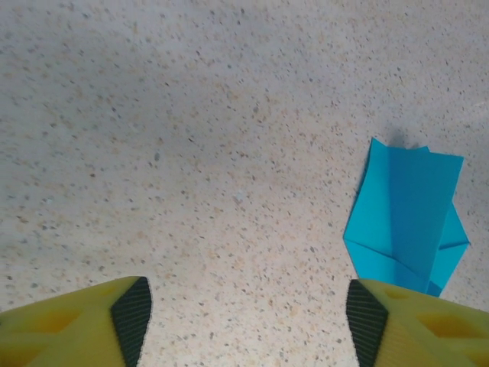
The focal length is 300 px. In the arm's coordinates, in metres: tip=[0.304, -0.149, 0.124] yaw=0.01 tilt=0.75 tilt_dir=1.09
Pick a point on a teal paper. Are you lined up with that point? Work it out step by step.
Teal paper: at (406, 240)
Going straight down, the gripper lands at: (181, 261)
Offset right in the image ≈ 0.187 m
Offset up in the image ≈ 0.013 m
Image right, in the arm's axes = (cos(yaw), sin(yaw)) = (cos(0.01), sin(0.01)) = (1.000, 0.010)
Image up, in the arm's axes = (-sin(yaw), cos(yaw)) = (-0.010, 1.000)
Move = offset right * image right + offset up * image up = 0.187 * (1.000, 0.010) + 0.013 * (-0.010, 1.000) = (0.187, 0.015) m
Goal = tip + move = (0.304, -0.149) + (0.187, 0.015) = (0.491, -0.134) m
Distance to move = sqrt(0.187^2 + 0.015^2) = 0.188 m
Lined up (within 0.02 m)? 0.188 >= 0.02, so no
